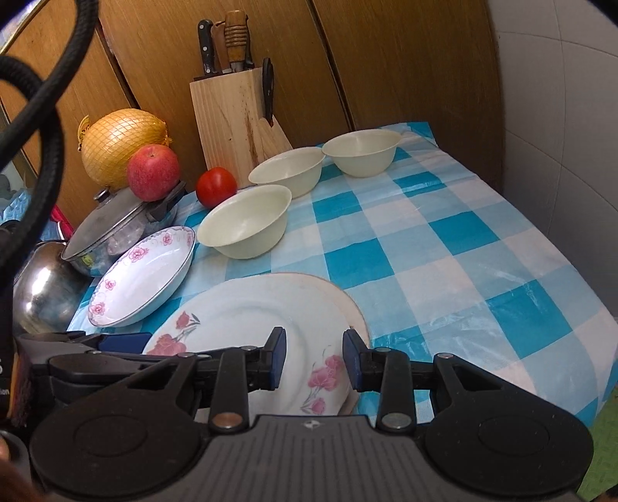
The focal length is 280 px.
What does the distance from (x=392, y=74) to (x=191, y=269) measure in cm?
50.0

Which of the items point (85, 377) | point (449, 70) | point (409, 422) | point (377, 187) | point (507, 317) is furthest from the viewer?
point (449, 70)

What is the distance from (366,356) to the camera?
4.11 inches

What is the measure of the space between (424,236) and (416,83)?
0.402 m

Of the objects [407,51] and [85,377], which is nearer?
[85,377]

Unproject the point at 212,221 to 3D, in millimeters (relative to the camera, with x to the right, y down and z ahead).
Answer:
(-124, -59, 343)

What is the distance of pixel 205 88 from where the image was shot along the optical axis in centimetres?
37.8

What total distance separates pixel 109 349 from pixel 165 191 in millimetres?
262

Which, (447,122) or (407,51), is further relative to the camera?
(447,122)

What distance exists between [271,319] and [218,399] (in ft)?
0.422

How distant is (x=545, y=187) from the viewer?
1.498ft

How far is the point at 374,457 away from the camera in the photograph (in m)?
0.045

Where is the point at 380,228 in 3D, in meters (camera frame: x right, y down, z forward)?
(0.073, -0.043, 0.298)

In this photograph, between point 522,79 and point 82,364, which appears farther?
point 522,79

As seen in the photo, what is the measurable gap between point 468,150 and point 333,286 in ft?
1.863

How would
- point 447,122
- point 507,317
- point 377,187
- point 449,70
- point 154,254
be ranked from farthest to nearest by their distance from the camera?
point 447,122
point 449,70
point 154,254
point 377,187
point 507,317

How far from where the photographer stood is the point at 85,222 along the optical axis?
41.9cm

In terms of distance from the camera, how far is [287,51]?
1.366 feet

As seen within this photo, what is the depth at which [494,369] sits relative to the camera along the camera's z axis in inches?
6.03

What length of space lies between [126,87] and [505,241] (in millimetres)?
690

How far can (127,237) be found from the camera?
37.9 cm

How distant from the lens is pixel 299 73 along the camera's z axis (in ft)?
1.473

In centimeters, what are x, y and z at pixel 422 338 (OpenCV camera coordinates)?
(7.9, 5.0, 19.1)
